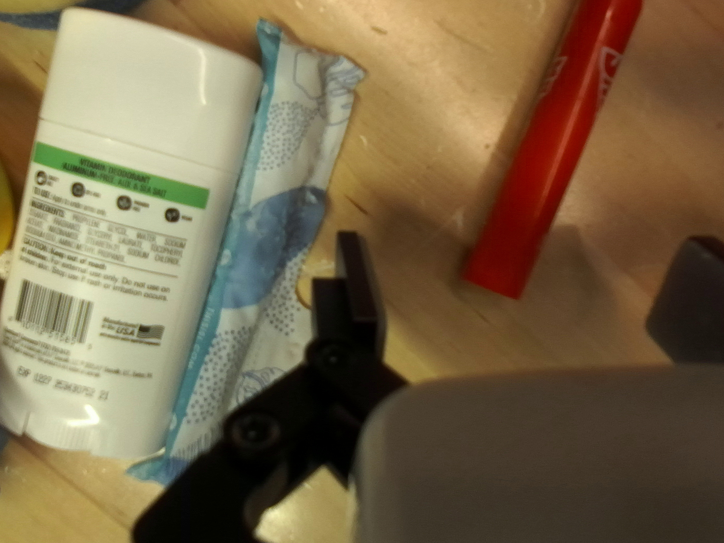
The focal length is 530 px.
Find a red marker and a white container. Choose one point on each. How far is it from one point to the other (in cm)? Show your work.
Red marker: pixel (576, 87), depth: about 14.9 cm
White container: pixel (150, 93), depth: about 13.2 cm
Gap in the image plane: about 11.5 cm
Depth gap = 14.9 - 13.2 = 1.7 cm
Total distance = sqrt(gap in the image plane^2 + depth gap^2) = sqrt(11.5^2 + 1.7^2) = 11.6 cm
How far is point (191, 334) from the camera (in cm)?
15.1
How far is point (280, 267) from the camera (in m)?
0.161
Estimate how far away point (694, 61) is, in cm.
16.4
